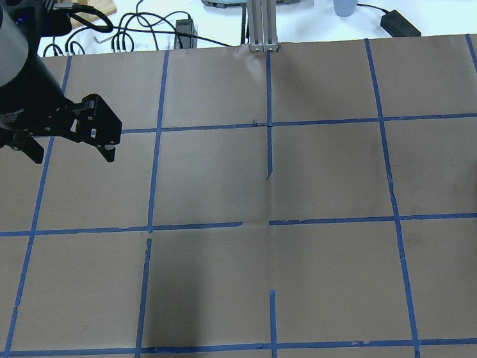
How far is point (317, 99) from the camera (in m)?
1.00
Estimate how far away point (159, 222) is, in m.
0.90
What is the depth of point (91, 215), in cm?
91.2
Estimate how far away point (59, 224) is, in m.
0.91
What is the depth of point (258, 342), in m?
0.79
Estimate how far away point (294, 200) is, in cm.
90.3
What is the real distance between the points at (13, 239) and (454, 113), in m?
0.96
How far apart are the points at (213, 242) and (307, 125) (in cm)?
33.7
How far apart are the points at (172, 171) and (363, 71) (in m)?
0.49
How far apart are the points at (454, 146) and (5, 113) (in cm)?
83.0
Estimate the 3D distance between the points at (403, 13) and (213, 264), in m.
0.86
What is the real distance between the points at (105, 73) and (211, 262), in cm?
56.3
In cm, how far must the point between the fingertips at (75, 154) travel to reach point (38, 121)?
12.4
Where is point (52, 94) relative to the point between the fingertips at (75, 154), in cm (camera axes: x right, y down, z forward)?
2.9, -3.8, -12.3
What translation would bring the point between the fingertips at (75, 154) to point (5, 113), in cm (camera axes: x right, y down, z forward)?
-0.5, -1.4, -14.4
